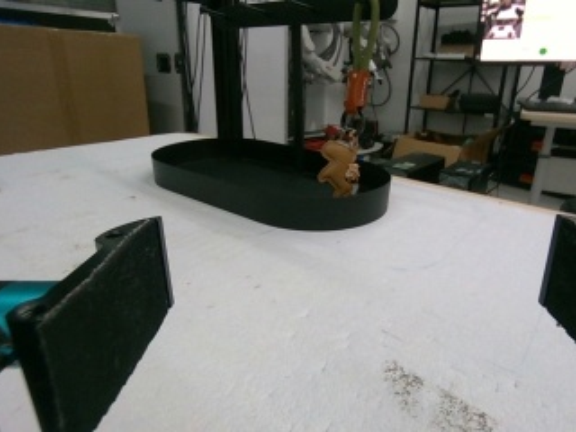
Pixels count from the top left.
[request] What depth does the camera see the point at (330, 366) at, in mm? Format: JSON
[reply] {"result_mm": 178}
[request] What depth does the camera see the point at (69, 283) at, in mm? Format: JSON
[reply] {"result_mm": 64}
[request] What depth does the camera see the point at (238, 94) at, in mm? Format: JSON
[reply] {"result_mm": 1541}
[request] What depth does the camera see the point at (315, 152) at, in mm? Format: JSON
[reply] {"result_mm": 469}
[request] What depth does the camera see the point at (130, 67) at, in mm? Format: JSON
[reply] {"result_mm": 1901}
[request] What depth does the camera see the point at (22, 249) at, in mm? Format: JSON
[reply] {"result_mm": 301}
